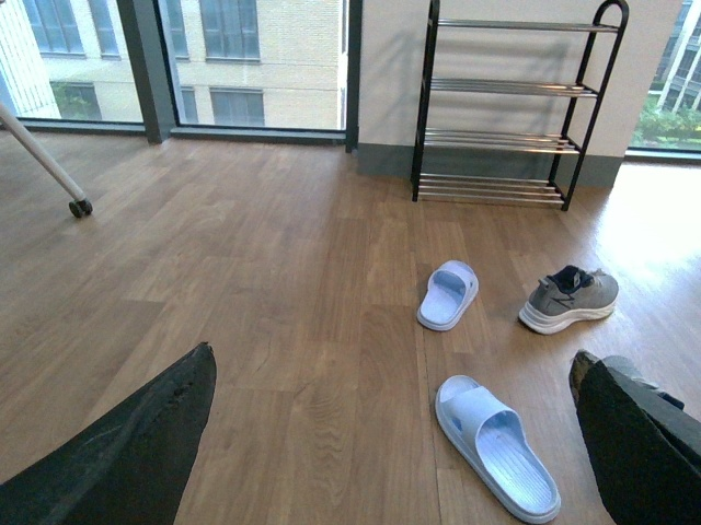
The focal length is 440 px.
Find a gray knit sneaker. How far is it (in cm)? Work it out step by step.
Position in the image: (571, 295)
Opposite edges: (519, 312), (616, 282)
Size in the image = √((616 - 519)² + (312 - 282)²) = 102 px
Actual size ≈ 22.0 cm
Distance from the camera = focal length · actual size / size in the image = 440 · 22.0 / 102 = 94.9 cm
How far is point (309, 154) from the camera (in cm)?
184.8
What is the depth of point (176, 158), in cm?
182.1
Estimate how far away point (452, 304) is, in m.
0.91
